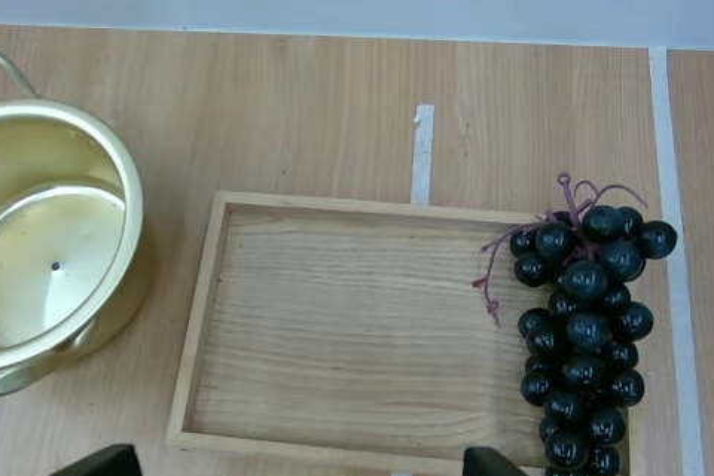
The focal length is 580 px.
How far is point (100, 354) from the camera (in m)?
0.364
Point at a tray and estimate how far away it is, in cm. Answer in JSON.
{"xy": [333, 323], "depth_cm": 35.4}
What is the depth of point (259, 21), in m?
0.426
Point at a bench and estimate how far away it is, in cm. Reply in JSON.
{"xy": [333, 100], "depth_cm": 41.3}
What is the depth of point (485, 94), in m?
0.408
